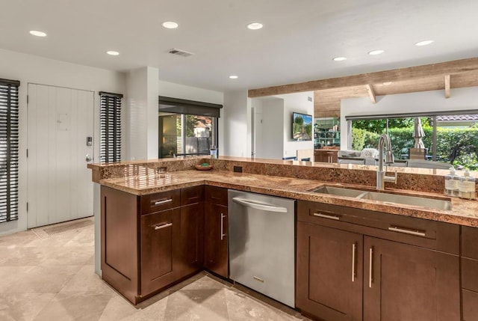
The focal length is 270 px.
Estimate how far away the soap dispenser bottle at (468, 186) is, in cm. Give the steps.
Endpoints: (465, 168), (467, 199)
True span ~ 20.1 cm
Span in pixels = sqrt((467 - 465)**2 + (199 - 168)**2) = 31 px
Depth = focal length * true span / span in pixels = 270 * 20.1 / 31 = 175.1 cm
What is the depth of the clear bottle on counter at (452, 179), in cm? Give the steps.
Endpoints: (451, 166), (451, 196)
True span ~ 20.8 cm
Span in pixels = 196 - 166 = 30 px
Depth = focal length * true span / span in pixels = 270 * 20.8 / 30 = 187.2 cm
